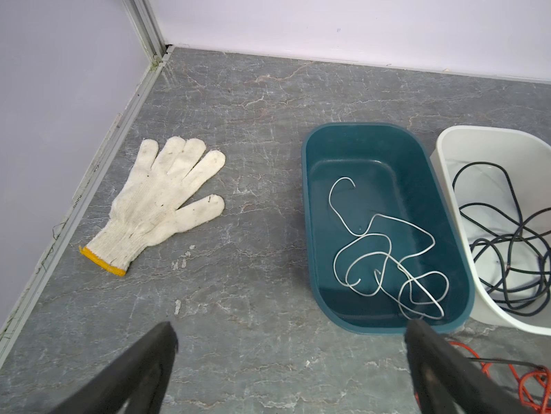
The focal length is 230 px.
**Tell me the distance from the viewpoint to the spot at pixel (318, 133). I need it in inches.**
12.4 inches

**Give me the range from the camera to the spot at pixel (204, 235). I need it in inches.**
12.6 inches

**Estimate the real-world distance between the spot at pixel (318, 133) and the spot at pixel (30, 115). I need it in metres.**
0.389 metres

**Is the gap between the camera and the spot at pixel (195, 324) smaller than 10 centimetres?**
nope

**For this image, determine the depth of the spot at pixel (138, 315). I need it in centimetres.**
28.0 centimetres

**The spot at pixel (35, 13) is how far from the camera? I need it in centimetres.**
31.8 centimetres

